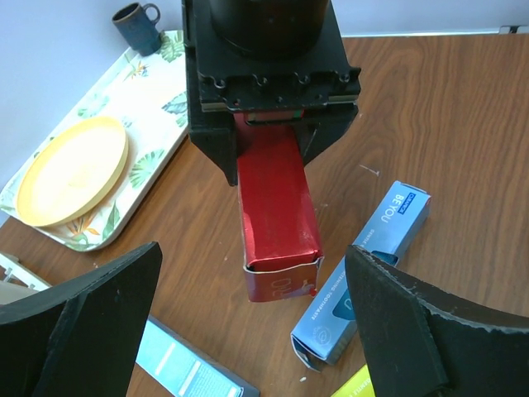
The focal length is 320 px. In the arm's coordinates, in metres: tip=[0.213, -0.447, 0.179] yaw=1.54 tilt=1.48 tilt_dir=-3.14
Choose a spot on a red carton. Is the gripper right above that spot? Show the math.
Red carton: pixel (283, 254)
Going straight down, the gripper lands at: (257, 260)
Gap right in the picture ~ 0.013 m
Gap up in the picture ~ 0.002 m
Picture right, in the arm's axes = (cos(yaw), sin(yaw)) = (cos(1.54), sin(1.54)) = (0.031, 1.000)
Picture up, in the arm's axes = (-sin(yaw), cos(yaw)) = (-1.000, 0.031)
Move = gap right * picture right + gap up * picture up = 0.013 * (0.031, 1.000) + 0.002 * (-1.000, 0.031) = (-0.002, 0.013) m
Target = tip + move = (0.213, -0.447) + (-0.002, 0.013) = (0.211, -0.434) m
Distance to move = sqrt((-0.002)**2 + 0.013**2) = 0.013 m
Lined up (within 0.02 m)? 0.013 < 0.02, so yes
